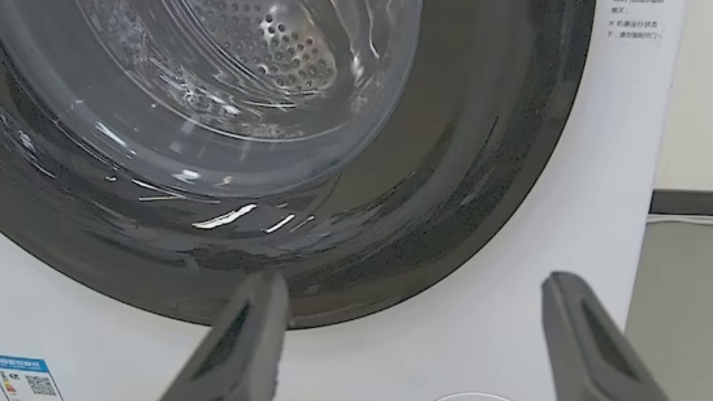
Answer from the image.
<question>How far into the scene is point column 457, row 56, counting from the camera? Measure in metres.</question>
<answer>Approx. 0.362m.</answer>
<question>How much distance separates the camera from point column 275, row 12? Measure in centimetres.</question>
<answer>Approx. 43.3cm.</answer>
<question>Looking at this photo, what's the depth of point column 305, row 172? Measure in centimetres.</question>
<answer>Approx. 45.4cm.</answer>
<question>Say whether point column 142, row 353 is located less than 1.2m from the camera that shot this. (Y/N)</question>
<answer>Y.</answer>
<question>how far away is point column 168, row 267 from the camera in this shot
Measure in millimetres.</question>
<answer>Approx. 495mm.</answer>
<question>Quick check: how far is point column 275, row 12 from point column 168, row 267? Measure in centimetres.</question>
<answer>Approx. 20.7cm.</answer>
